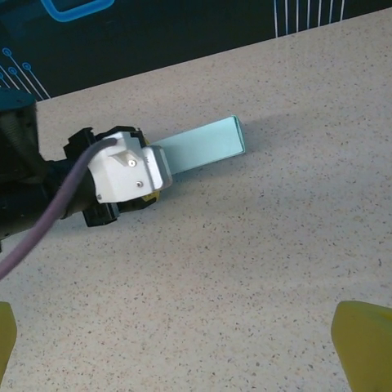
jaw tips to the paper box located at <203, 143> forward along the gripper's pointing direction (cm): 31.7
